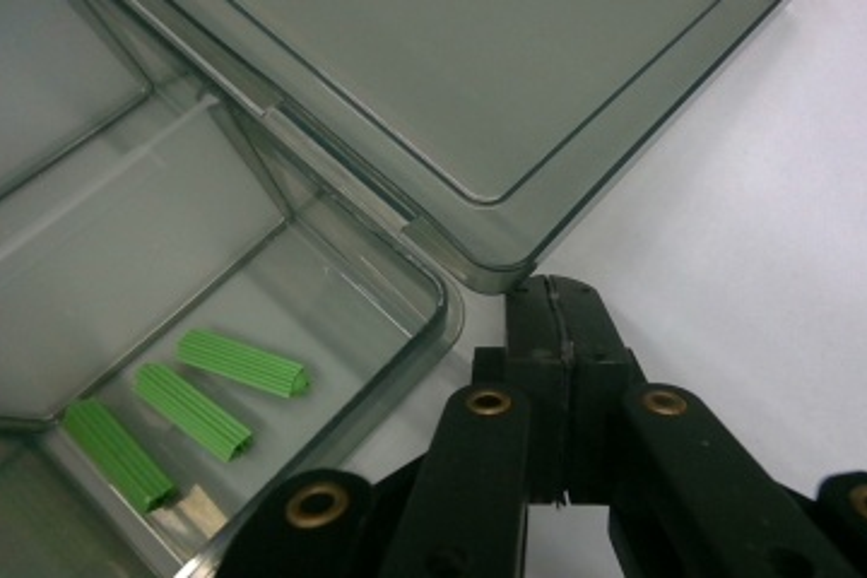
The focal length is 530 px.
<question>If the small green plastic stick at (164, 391) were turned to face the lid at (482, 102), would it be facing to the left or right in the photo?</question>
<answer>right</answer>
<question>If a tool sweeps the lid at (482, 102) rightward in the camera image, does the lid at (482, 102) get closer to the small green plastic stick at (164, 391)?</question>
<answer>no</answer>
